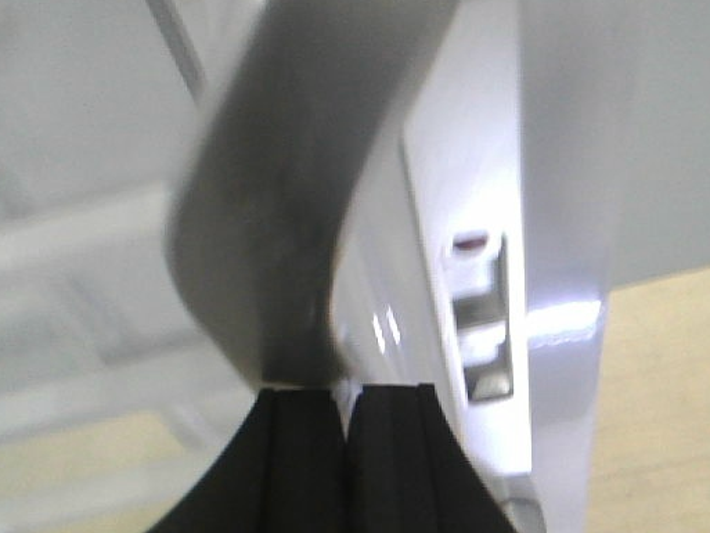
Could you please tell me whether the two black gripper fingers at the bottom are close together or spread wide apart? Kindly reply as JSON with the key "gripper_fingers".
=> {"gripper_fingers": "close together"}
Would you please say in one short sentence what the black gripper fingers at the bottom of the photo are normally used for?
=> They are normally used for grasping and holding objects.
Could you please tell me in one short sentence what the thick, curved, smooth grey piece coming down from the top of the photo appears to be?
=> It appears to be a grey handle.
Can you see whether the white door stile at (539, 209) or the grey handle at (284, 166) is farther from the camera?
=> the white door stile
